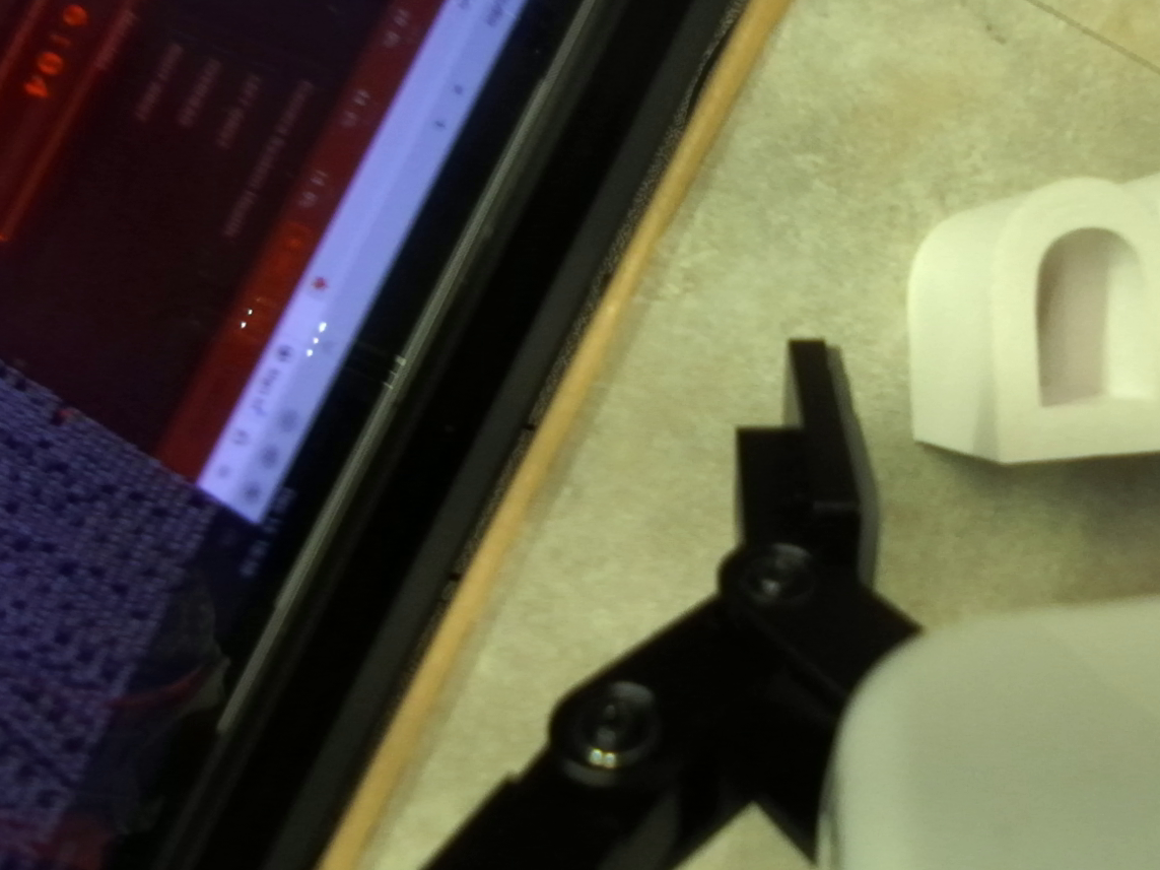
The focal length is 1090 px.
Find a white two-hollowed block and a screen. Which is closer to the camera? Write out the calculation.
White two-hollowed block: pixel (979, 331), depth: about 17.7 cm
Screen: pixel (126, 107), depth: about 21.3 cm
Compare the depths: 17.7 < 21.3
Closer to the camera: white two-hollowed block
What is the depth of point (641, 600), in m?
0.205
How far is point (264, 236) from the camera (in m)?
0.195
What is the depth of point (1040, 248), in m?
0.173
